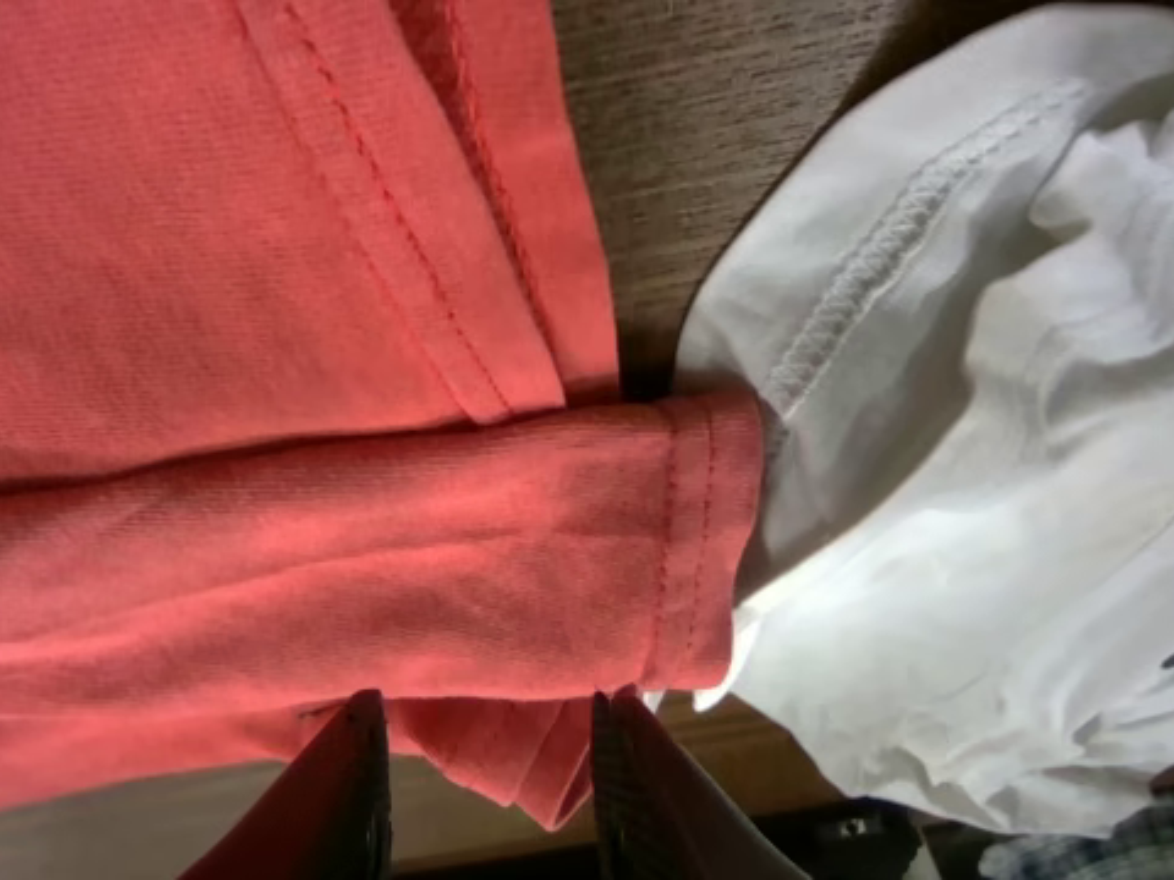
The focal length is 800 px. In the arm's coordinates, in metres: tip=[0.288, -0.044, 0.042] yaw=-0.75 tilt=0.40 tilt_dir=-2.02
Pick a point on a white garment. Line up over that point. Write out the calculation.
White garment: at (1004, 419)
Going straight down, the gripper lands at: (480, 498)
Error right in the image: about 0.075 m
Error up in the image: about 0.014 m
Image right, in the arm's axes = (cos(yaw), sin(yaw)) = (cos(-0.75), sin(-0.75)) = (0.732, -0.682)
Image up, in the arm's axes = (-sin(yaw), cos(yaw)) = (0.682, 0.732)
Move = error right * image right + error up * image up = 0.075 * (0.732, -0.682) + 0.014 * (0.682, 0.732) = (0.064, -0.041) m
New position = tip + move = (0.288, -0.044) + (0.064, -0.041) = (0.352, -0.085) m
Distance to move = sqrt(0.064^2 + (-0.041)^2) = 0.076 m
Already lined up (within 0.02 m)? 0.076 >= 0.02, so no
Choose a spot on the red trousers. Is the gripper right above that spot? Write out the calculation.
Red trousers: at (101, 292)
Going straight down, the gripper lands at: (480, 498)
Error right in the image: about -0.047 m
Error up in the image: about 0.033 m
Image right, in the arm's axes = (cos(yaw), sin(yaw)) = (cos(-0.75), sin(-0.75)) = (0.732, -0.682)
Image up, in the arm's axes = (-sin(yaw), cos(yaw)) = (0.682, 0.732)
Move = error right * image right + error up * image up = -0.047 * (0.732, -0.682) + 0.033 * (0.682, 0.732) = (-0.012, 0.056) m
New position = tip + move = (0.288, -0.044) + (-0.012, 0.056) = (0.276, 0.012) m
Distance to move = sqrt((-0.012)^2 + 0.056^2) = 0.057 m
Lined up (within 0.02 m)? 0.057 >= 0.02, so no
